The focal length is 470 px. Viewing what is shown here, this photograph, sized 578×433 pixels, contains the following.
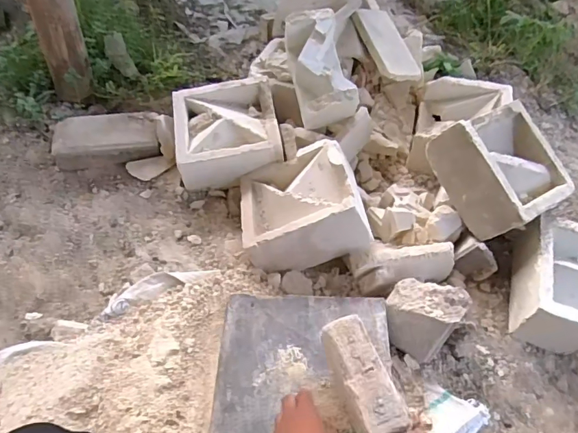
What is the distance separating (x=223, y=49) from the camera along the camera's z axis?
1.28 metres

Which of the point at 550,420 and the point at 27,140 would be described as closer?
the point at 550,420

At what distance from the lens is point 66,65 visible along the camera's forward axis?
101.7 centimetres

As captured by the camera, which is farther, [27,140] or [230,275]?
[27,140]

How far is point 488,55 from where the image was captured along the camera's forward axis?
1237mm

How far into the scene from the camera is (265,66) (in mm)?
1037

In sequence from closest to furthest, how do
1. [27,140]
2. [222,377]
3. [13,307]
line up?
[222,377] → [13,307] → [27,140]

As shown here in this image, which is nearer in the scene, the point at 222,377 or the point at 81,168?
the point at 222,377

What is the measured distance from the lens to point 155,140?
0.97 metres

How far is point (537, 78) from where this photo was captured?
3.974ft

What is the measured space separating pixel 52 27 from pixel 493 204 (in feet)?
2.98

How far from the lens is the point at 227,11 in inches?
55.47

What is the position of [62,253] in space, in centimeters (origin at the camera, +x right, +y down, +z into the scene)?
(-41.0, 6.8, 84.1)

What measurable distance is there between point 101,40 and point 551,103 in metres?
1.08

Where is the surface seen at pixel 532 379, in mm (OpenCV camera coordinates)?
(382, 256, 752)

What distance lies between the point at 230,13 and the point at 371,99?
56.3 centimetres

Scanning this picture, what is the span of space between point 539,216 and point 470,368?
29.2 cm

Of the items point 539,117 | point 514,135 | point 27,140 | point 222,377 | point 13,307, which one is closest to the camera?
point 222,377

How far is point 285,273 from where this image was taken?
2.645 ft

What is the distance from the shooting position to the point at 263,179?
2.948 ft

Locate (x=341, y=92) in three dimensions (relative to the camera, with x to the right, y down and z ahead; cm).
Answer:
(9.8, -23.1, 89.0)

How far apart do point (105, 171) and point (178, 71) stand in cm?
28.4

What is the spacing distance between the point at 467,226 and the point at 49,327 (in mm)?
736
